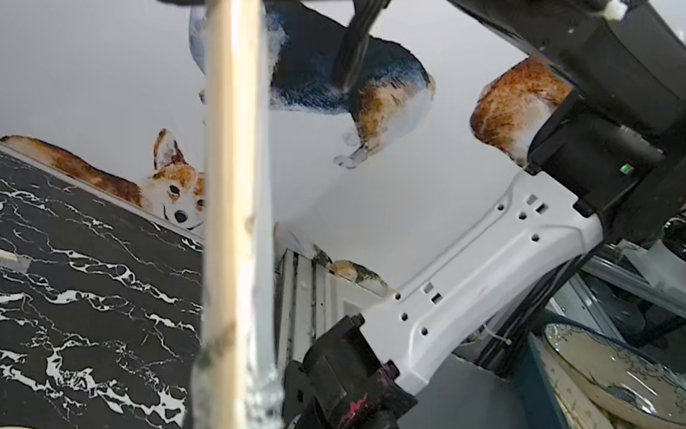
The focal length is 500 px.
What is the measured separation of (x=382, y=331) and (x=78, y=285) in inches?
12.78

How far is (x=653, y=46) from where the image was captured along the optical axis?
0.865ft

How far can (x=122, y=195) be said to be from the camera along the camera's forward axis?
2.387 feet

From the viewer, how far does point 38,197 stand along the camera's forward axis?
0.579 metres

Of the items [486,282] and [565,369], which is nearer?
[486,282]

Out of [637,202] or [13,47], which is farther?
[13,47]

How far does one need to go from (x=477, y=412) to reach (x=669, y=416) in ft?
0.739

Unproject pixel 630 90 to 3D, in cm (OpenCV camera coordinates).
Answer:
(13.6, -5.9, 27.9)

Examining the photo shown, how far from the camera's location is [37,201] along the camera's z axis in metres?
0.572

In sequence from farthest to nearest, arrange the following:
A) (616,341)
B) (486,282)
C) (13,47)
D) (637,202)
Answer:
(616,341), (13,47), (486,282), (637,202)

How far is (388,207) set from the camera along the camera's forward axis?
74.0cm

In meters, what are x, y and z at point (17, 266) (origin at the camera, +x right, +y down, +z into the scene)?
(-0.347, 0.055, 0.488)

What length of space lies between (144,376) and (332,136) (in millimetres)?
366

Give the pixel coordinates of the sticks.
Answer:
(234, 93)

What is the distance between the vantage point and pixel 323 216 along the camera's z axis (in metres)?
0.746

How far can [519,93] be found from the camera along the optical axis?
666mm

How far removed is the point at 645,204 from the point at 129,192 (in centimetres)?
61.9

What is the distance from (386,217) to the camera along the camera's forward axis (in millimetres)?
747
